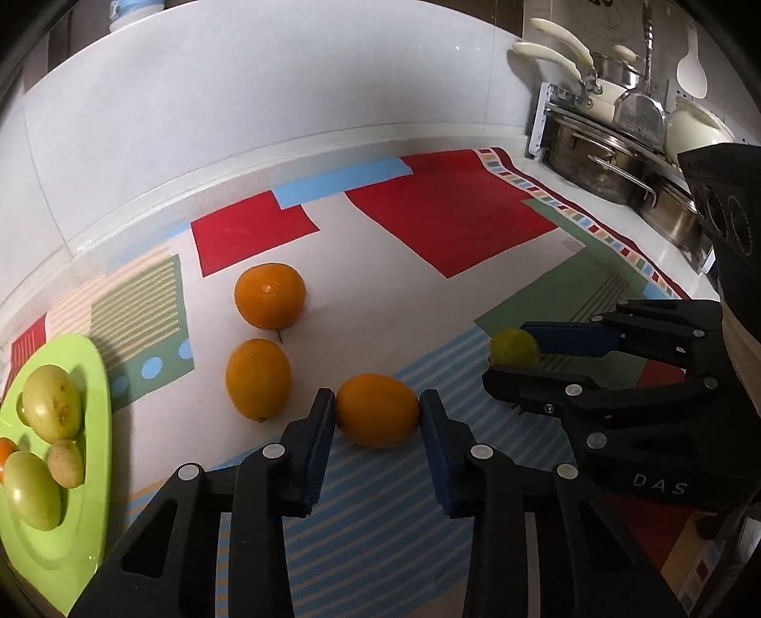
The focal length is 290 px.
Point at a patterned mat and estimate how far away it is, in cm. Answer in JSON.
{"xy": [452, 214], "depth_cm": 25.0}
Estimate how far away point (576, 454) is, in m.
0.069
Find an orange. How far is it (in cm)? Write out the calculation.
Location: (377, 410)
Edges: (377, 373), (377, 449)
Size in the image = 449 - 373 = 76 px
Actual size ≈ 3.0 cm
Depth = focal length · actual size / size in the image = 290 · 3.0 / 76 = 11.4 cm
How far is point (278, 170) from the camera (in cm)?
25.3
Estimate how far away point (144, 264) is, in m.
0.198
